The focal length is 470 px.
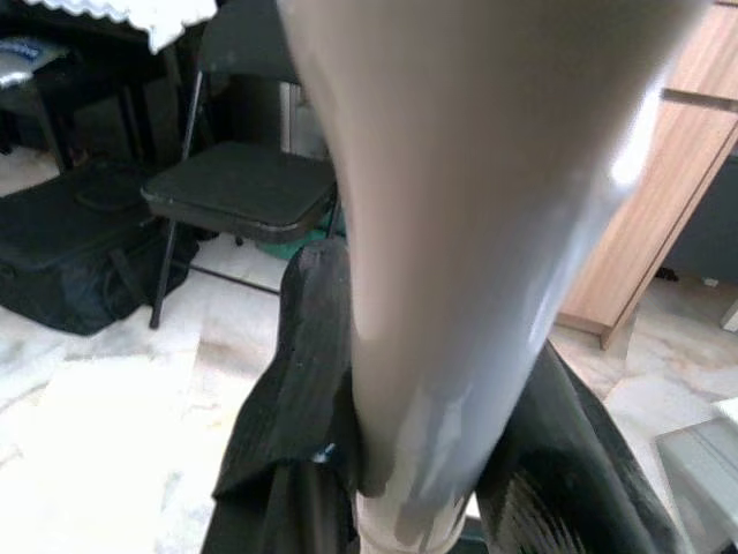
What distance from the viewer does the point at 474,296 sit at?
6.4 cm

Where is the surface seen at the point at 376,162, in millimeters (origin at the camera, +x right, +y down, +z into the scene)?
(0, -15, 62)

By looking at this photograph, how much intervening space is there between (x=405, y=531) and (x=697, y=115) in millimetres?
1193

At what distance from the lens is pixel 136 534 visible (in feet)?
2.75

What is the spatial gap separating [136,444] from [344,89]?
109.7 centimetres

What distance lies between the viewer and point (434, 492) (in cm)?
6.9

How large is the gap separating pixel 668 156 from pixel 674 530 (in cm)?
119.7

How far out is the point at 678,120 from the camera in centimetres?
99.9

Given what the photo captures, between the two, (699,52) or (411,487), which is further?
(699,52)

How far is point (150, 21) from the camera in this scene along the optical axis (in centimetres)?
103.5

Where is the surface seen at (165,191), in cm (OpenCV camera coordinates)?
(-43.0, -17.0, 96.1)

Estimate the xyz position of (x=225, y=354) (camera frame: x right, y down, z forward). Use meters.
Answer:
(-0.372, 0.204, 1.168)

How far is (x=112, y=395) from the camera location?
41.07 inches

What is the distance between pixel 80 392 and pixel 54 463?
164 millimetres

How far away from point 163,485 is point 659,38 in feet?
3.49

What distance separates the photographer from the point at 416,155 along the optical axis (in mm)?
59

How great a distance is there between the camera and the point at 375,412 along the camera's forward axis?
0.06m

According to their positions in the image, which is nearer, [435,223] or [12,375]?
[435,223]

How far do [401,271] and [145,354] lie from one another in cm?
123.0

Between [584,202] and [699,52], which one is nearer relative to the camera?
[584,202]

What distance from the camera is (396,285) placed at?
66mm
